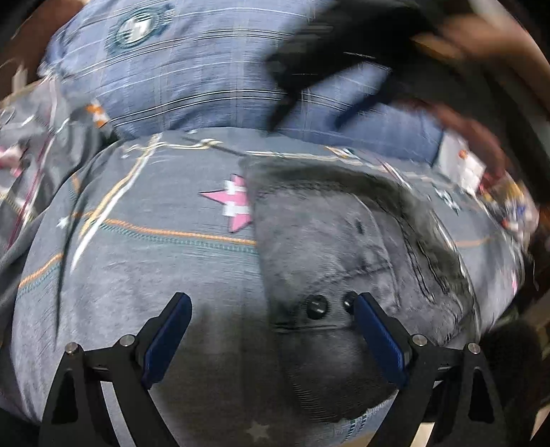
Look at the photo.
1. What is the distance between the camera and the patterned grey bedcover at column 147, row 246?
15.9 centimetres
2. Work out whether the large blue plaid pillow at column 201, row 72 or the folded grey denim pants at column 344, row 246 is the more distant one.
The large blue plaid pillow
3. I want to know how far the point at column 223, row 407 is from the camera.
9.0 centimetres
